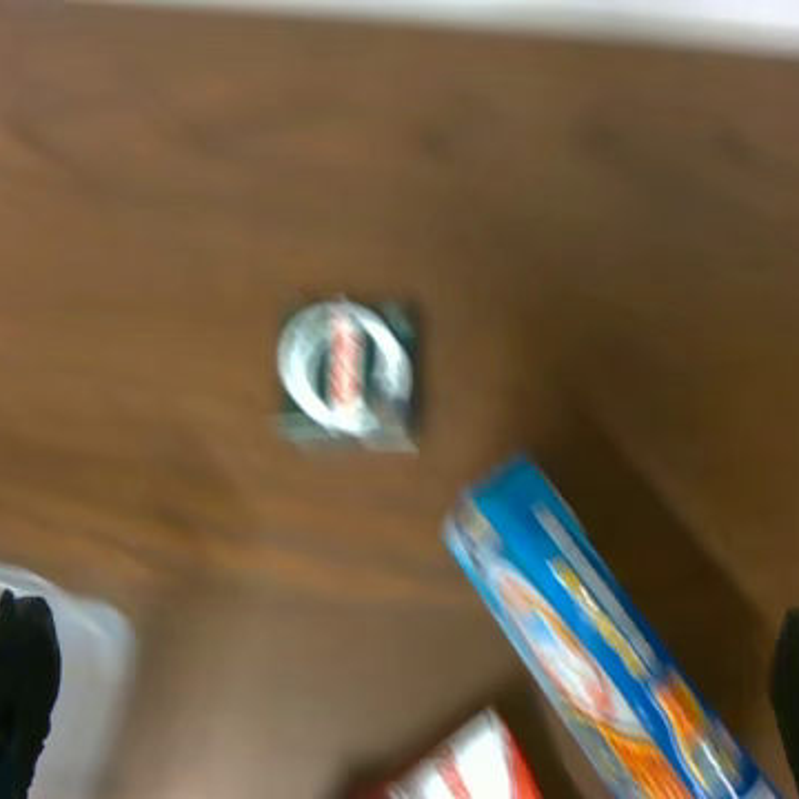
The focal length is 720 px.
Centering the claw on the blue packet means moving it 0.075 m to the right and 0.117 m down.
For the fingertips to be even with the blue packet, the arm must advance 0.084 m.
